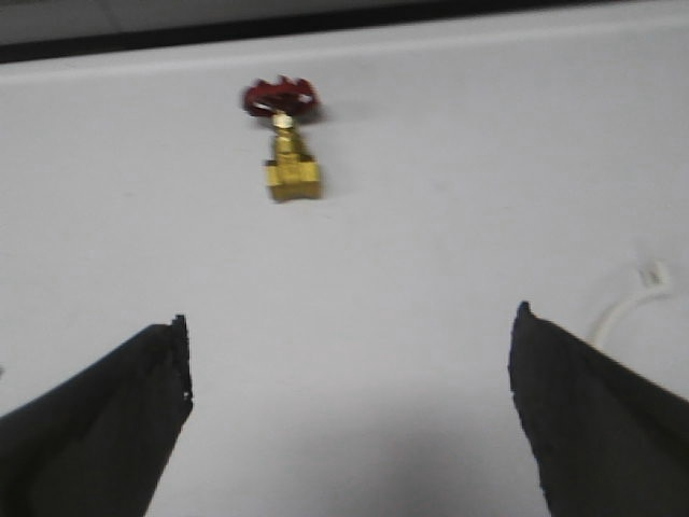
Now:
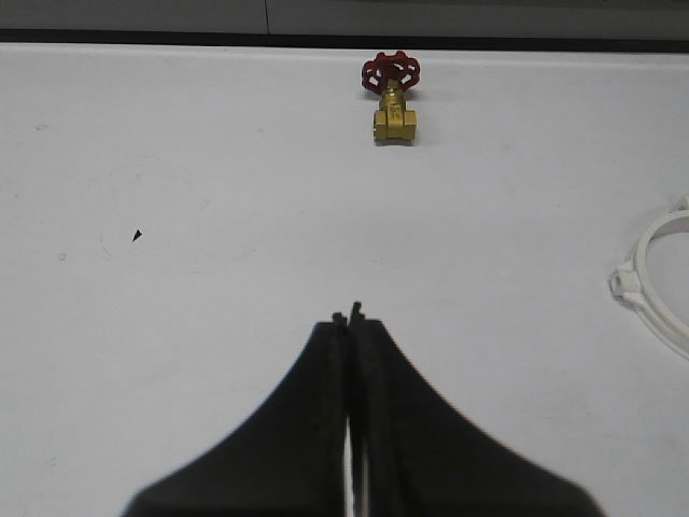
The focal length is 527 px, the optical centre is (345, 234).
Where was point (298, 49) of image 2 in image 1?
[165, 50]
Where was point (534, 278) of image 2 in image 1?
[466, 388]
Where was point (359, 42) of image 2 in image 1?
[245, 29]
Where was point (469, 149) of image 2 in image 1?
[391, 195]
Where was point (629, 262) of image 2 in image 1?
hidden
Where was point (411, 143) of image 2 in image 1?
[318, 195]
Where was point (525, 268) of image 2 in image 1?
[456, 375]
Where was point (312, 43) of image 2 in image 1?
[183, 38]
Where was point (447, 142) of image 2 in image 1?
[362, 187]
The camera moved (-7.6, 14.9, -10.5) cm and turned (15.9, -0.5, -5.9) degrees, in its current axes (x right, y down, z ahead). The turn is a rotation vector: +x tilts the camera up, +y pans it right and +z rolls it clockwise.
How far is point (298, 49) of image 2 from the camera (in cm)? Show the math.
In image 1: (165, 50)
Lens distortion: small
Corrected for the turn = (165, 50) rotated by (-15.9, 0.5, 5.9) degrees = (192, 187)
Shift in y = 187 − 49 = 138 px
Pixels from centre = 187 − 234 = -47 px
Depth = (focal length × move down − pixels from centre × move ahead) ÷ shift = (527 × 14.9 − (-47) × (-10.5)) ÷ 138 = (7852.3 − 493.5) ÷ 138 = 7358.8 ÷ 138 = 53.3 cm
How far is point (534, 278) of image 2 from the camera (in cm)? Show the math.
In image 1: (466, 388)
Lens distortion: small
Corrected for the turn = (466, 388) rotated by (-15.9, 0.5, 5.9) degrees = (461, 581)
Shift in y = 581 − 278 = 303 px
Pixels from centre = 581 − 234 = 347 px
Depth = (focal length × move down − pixels from centre × move ahead) ÷ shift = (527 × 14.9 − 347 × (-10.5)) ÷ 303 = (7852.3 − (-3643.5)) ÷ 303 = 11495.8 ÷ 303 = 37.9 cm
